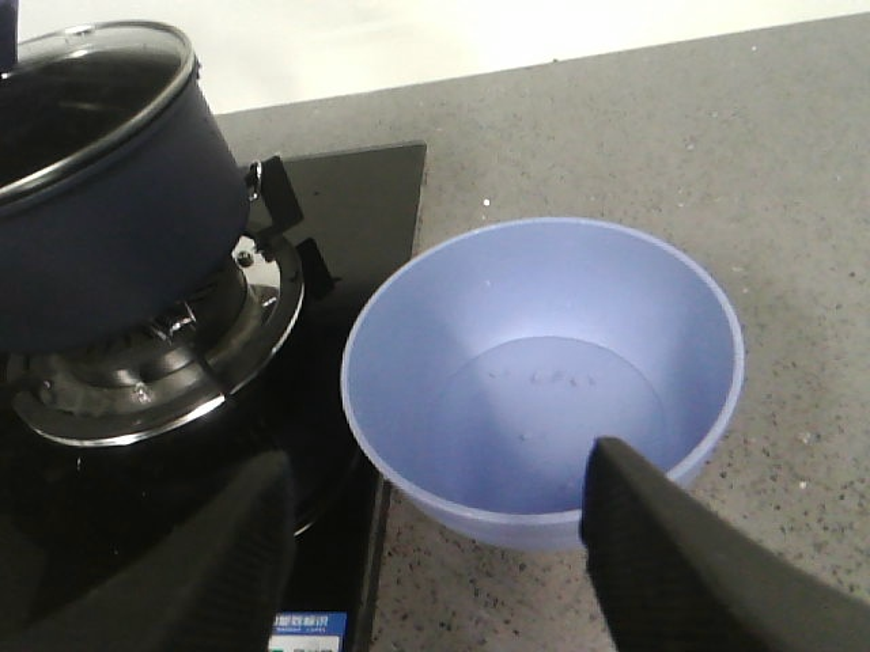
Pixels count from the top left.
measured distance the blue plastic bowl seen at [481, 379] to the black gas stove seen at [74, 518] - 205 mm
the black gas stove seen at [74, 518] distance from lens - 318 mm
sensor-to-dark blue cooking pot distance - 272 mm
